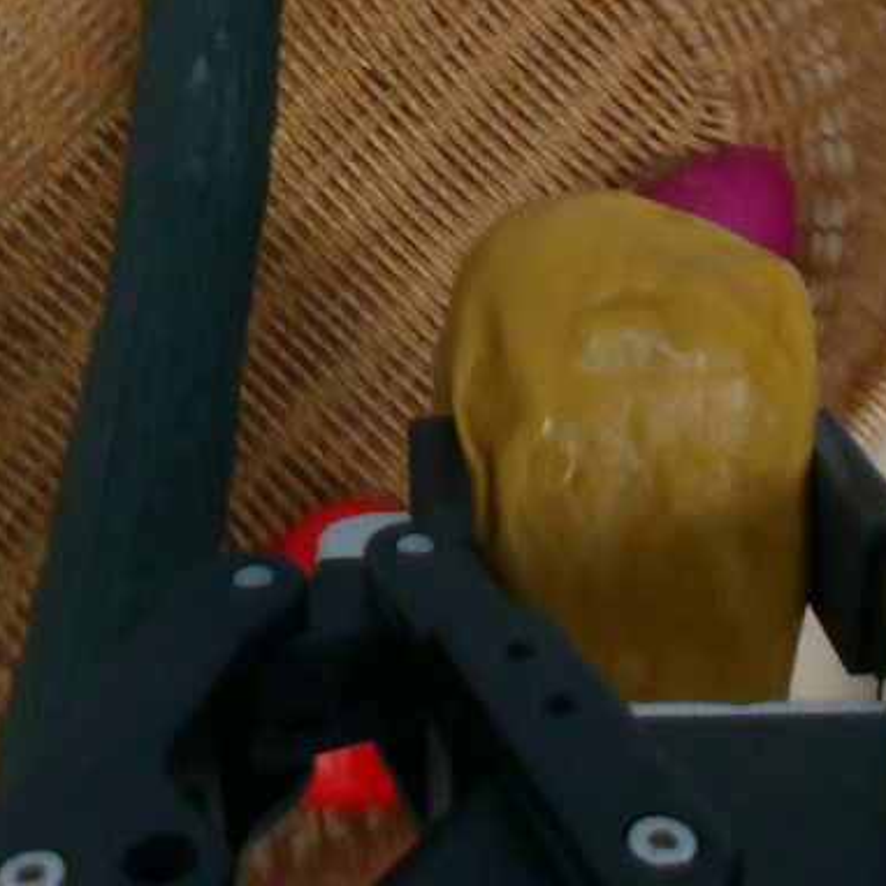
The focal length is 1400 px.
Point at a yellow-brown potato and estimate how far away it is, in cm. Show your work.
Pixel: (641, 420)
Endpoints: (458, 425), (812, 425)
Apparent span = 812 − 458 = 354 px
Physical span ≈ 4.3 cm
Distance = focal length × physical span ÷ apparent span = 1400 × 4.3 ÷ 354 = 17.0 cm
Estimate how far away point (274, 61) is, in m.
0.344
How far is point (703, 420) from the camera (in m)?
0.165
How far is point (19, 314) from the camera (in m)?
0.395
